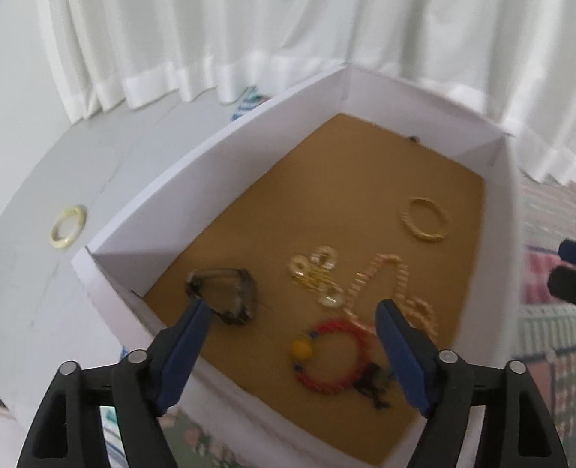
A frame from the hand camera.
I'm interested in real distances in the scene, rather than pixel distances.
Can you estimate how far the spot at column 179, row 356 is from the spot at column 343, row 337?
18.0 cm
How much distance separates the camera from the spot at column 179, row 356?
7.5 cm
Find the distance between the spot at column 383, row 207 and the camera.
31.4 cm
Tell me the distance between the camera and the spot at column 373, row 372.
20.4 cm
hey which is further back, the spot at column 343, row 337 or the spot at column 222, row 400
the spot at column 343, row 337
The spot at column 504, row 180 and the spot at column 335, row 32: how much farther off is the second one?
11.0 cm
